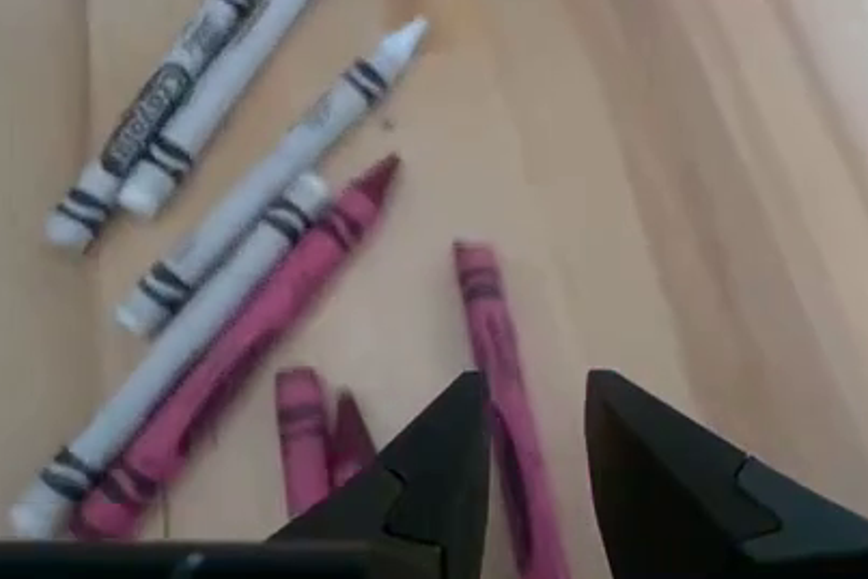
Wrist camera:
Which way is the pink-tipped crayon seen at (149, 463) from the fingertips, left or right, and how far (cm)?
Probably 6.9 centimeters left.
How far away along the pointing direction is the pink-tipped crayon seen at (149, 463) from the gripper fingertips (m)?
Approx. 0.008 meters.
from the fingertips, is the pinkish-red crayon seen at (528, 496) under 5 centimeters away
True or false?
True
